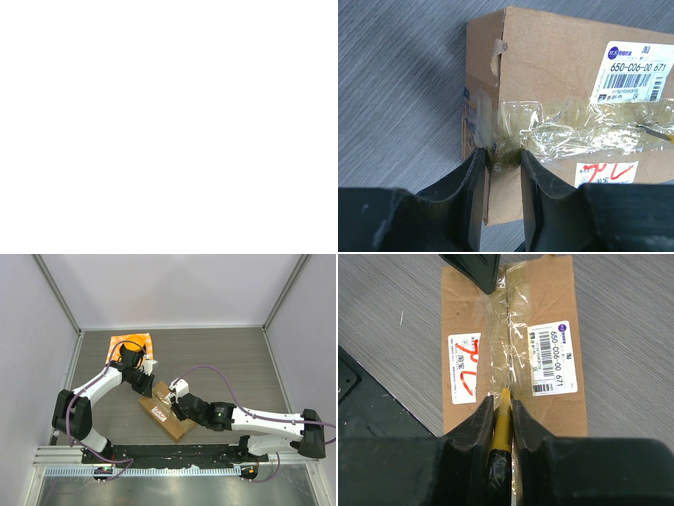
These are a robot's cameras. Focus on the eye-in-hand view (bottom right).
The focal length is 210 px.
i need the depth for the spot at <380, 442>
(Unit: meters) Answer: roughly 0.033 m
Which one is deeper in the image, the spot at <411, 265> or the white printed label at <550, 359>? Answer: the spot at <411, 265>
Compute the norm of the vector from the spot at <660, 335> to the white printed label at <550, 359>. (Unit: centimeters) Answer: roughly 20.0 cm
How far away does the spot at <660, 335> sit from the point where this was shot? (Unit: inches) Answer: roughly 11.6 in
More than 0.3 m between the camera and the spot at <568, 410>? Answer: no
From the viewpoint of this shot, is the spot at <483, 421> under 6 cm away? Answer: no
